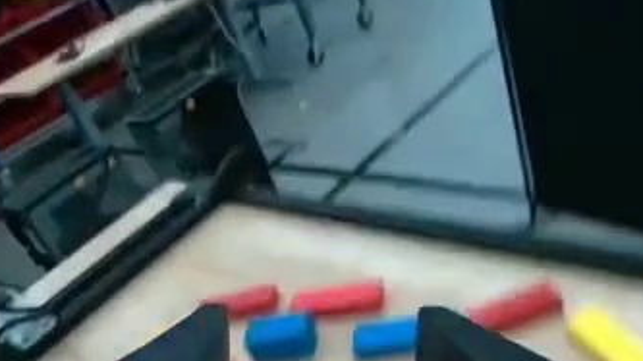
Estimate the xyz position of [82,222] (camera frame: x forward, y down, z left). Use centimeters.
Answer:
(251.7, 17.7, 99.8)

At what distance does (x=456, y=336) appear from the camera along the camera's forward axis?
0.090 m

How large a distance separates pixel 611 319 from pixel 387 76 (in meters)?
3.197

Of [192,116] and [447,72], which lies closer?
[192,116]

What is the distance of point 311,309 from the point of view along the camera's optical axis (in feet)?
1.972

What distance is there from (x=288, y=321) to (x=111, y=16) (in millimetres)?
3974

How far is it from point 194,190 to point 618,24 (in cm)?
104.8

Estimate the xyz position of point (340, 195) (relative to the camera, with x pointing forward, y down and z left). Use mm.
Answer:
(2621, 68, -73)

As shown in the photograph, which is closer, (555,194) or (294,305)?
(294,305)

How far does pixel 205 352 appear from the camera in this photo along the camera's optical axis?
0.264ft

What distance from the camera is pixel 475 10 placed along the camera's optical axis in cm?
392.2

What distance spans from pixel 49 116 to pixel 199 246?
424.5 cm

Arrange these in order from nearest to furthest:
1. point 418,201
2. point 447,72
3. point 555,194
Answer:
1. point 555,194
2. point 418,201
3. point 447,72

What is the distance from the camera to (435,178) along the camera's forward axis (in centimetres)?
247.2

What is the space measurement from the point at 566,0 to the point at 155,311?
123.2cm

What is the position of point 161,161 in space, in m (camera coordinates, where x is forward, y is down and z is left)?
(2.913, -0.089, 0.762)

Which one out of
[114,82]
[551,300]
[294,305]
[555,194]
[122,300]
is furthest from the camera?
[114,82]

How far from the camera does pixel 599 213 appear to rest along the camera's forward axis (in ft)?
5.937

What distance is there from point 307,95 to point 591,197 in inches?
87.19

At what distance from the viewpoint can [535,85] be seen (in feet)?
5.644

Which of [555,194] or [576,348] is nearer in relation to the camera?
[576,348]

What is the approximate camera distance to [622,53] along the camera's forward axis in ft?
4.843

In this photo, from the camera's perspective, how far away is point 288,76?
4.234 metres
